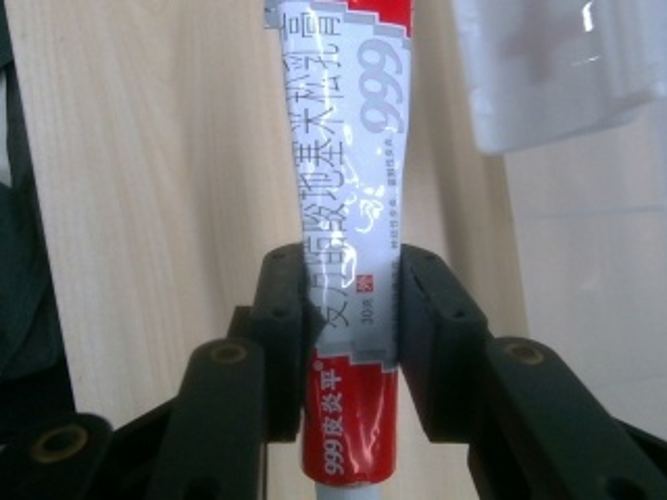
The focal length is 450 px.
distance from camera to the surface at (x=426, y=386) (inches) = 3.1
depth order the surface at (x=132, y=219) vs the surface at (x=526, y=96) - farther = surface at (x=132, y=219)
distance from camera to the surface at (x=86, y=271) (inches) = 7.7
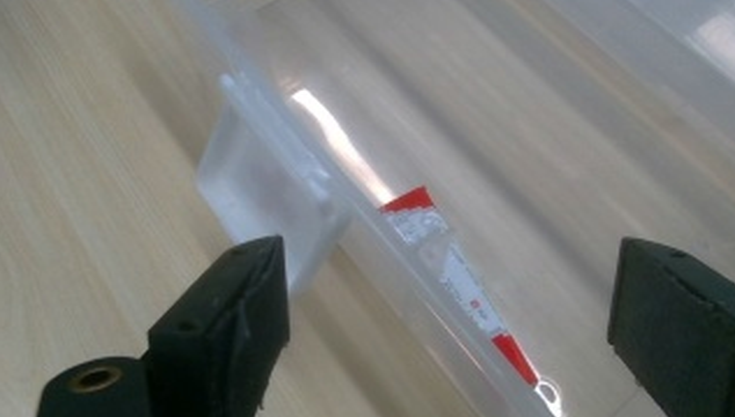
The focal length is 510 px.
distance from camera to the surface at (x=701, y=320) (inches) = 2.8
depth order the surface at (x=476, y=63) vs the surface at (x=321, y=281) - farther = surface at (x=476, y=63)
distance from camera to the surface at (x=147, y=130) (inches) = 11.5
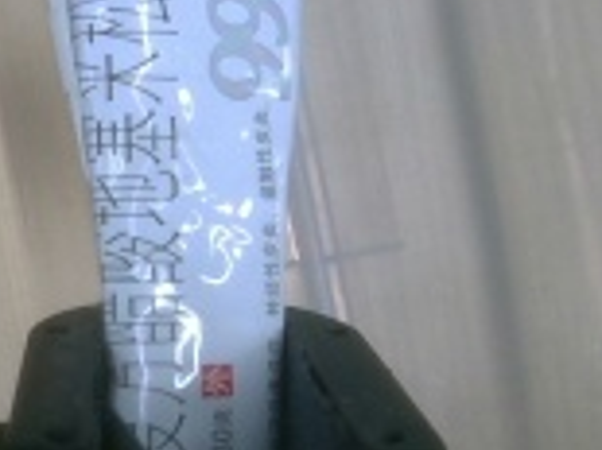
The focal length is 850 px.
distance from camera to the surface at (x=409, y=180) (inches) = 11.2
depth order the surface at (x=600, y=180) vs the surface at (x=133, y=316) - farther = surface at (x=600, y=180)
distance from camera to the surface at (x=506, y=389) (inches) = 11.5
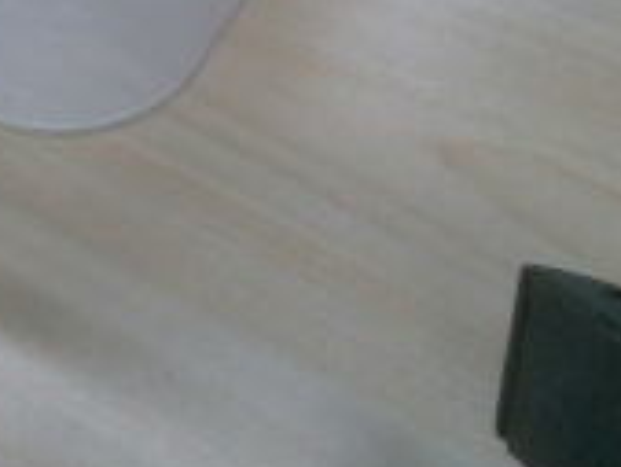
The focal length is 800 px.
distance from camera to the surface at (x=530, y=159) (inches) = 6.3
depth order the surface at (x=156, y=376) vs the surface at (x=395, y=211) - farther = surface at (x=395, y=211)
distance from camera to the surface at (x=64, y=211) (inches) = 5.3
